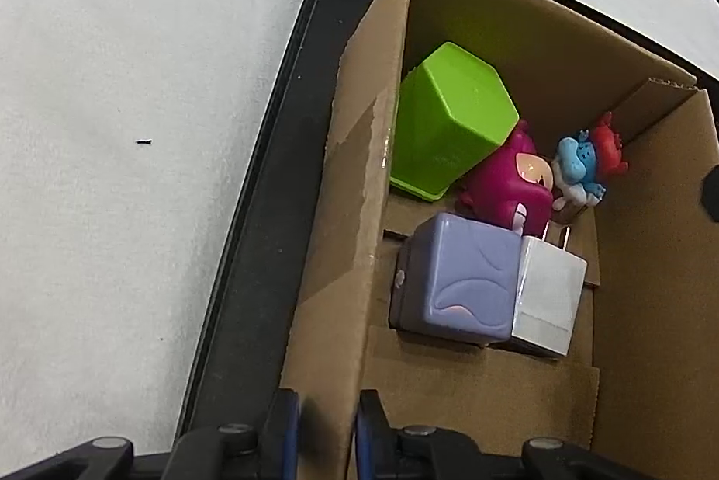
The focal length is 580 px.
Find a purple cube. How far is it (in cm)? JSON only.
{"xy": [456, 283], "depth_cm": 21.0}
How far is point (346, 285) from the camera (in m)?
0.15
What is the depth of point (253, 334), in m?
0.23
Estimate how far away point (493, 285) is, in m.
0.21
